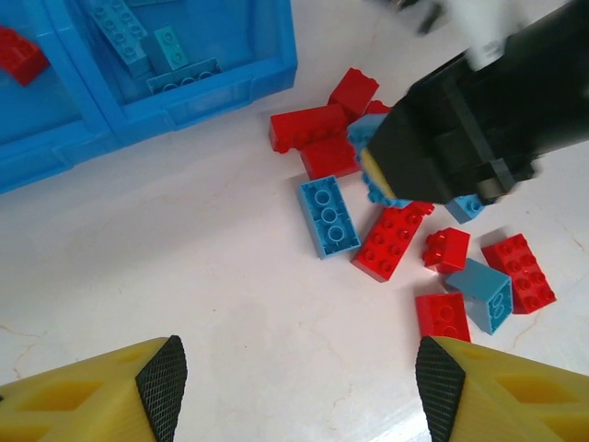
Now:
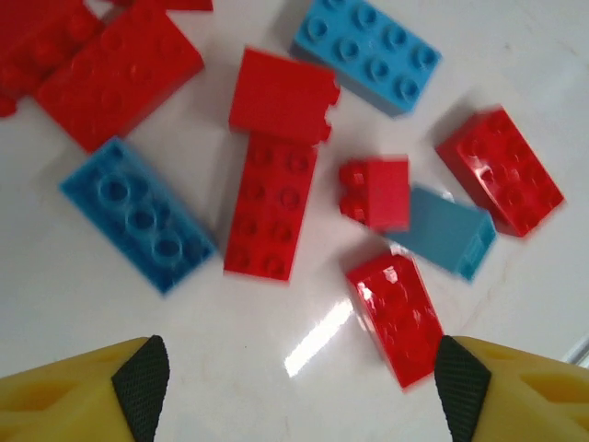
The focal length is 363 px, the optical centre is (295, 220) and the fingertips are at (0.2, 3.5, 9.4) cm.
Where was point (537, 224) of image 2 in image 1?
[539, 308]
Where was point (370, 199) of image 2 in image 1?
[446, 248]
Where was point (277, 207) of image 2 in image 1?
[395, 236]
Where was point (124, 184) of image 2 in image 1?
[328, 196]
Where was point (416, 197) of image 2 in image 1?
[468, 261]
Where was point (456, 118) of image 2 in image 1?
[495, 238]
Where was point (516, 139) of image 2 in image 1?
[529, 253]
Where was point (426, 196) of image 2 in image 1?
[474, 263]
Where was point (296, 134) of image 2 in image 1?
[416, 204]
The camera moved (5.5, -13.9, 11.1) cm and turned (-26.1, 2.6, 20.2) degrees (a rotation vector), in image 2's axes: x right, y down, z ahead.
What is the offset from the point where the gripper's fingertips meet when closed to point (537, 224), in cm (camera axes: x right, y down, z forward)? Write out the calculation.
Match in image 1: (539, 308)
Lens distortion: small
With the camera's turn undone = (539, 308) rotated by (26.1, -2.6, -20.2) degrees = (513, 53)
Disparity in y = 53 - 224 = -171 px
Pixels from centre = 53 - 220 = -167 px
Depth = (focal length * move down - pixels from centre * move ahead) / disparity = (363 * (-13.9) - (-167) * 11.1) / (-171) = (-5045.7 - (-1853.7)) / (-171) = -3192 / (-171) = 18.7 cm
Right of the camera: about 12.7 cm
Down from the camera: about 0.2 cm
Offset = (right, down, depth) - fingertips = (12.7, 0.2, 18.7) - (0.2, 3.5, 9.4) = (12.5, -3.3, 9.3) cm
Between the fingers? no
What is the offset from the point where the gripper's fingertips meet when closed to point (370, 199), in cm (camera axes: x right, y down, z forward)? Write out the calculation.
Match in image 1: (446, 248)
Lens distortion: small
With the camera's turn undone = (446, 248) rotated by (26.1, -2.6, -20.2) degrees = (411, 22)
Disparity in y = 22 - 199 = -177 px
Pixels from centre = 22 - 220 = -198 px
Depth = (focal length * move down - pixels from centre * move ahead) / disparity = (363 * (-13.9) - (-198) * 11.1) / (-177) = (-5045.7 - (-2197.8)) / (-177) = -2847.9 / (-177) = 16.1 cm
Right of the camera = (x - centre x) * depth / focal length = (370 - 295) * 16.1 / 363 = 3.3 cm
Down from the camera = (y - centre y) * depth / focal length = (199 - 220) * 16.1 / 363 = -0.9 cm
Offset = (right, down, depth) - fingertips = (3.3, -0.9, 16.1) - (0.2, 3.5, 9.4) = (3.1, -4.4, 6.7) cm
Between the fingers? no
